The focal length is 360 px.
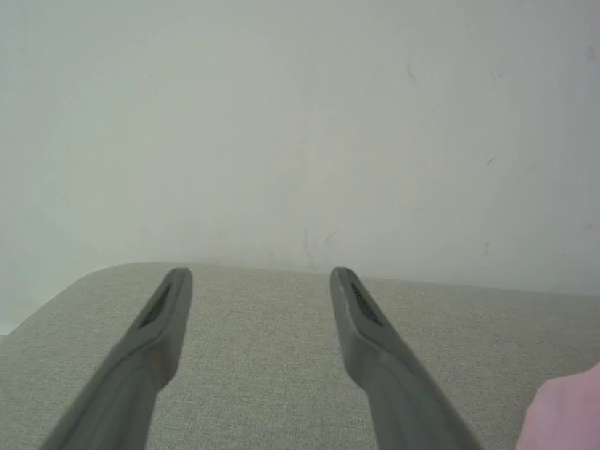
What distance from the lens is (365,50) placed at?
17.49 inches

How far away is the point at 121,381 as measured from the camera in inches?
2.53

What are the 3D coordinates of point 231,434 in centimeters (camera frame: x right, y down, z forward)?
(-4.5, 13.9, 23.0)

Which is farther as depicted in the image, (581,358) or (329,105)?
(329,105)

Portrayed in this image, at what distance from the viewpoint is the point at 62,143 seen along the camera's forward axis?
545mm

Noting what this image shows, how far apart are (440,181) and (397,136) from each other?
88 mm

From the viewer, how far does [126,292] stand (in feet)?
1.333

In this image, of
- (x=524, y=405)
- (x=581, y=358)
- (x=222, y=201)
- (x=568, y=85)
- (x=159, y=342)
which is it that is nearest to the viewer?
(x=159, y=342)

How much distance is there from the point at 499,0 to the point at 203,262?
549 millimetres

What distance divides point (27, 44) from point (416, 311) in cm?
63.6

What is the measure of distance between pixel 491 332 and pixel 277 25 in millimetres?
417

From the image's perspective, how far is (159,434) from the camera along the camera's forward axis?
231 millimetres

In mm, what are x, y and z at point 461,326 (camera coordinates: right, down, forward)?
(151, 97, 344)

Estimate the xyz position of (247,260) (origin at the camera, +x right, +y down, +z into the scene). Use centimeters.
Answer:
(-9.1, 6.1, 60.3)

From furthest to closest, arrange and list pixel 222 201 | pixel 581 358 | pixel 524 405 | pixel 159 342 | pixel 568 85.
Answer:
pixel 222 201 > pixel 568 85 > pixel 581 358 > pixel 524 405 > pixel 159 342

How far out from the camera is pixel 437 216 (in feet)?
1.738

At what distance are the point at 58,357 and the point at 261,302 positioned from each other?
197 mm

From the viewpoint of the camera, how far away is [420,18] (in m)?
0.423

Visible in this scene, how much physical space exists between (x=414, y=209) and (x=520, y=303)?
0.614 feet

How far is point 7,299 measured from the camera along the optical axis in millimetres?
724

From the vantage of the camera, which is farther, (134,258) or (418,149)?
(134,258)

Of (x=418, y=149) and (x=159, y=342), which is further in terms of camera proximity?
(x=418, y=149)

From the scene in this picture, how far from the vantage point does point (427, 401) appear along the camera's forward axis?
0.062 m
